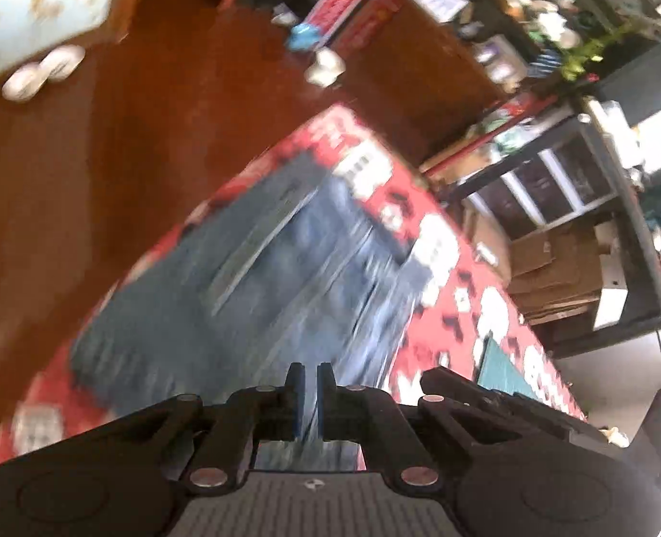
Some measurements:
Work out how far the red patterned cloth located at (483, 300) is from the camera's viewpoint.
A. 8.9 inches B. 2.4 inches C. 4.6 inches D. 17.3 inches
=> D.
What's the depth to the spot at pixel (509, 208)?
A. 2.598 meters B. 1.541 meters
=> B.
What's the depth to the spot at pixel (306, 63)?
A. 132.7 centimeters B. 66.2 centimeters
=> A.
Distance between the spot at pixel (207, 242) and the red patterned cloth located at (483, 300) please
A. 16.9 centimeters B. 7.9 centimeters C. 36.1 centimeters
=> C.
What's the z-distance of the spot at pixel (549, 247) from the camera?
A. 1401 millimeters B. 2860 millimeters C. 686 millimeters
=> A.
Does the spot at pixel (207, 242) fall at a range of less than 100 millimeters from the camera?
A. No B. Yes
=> A.
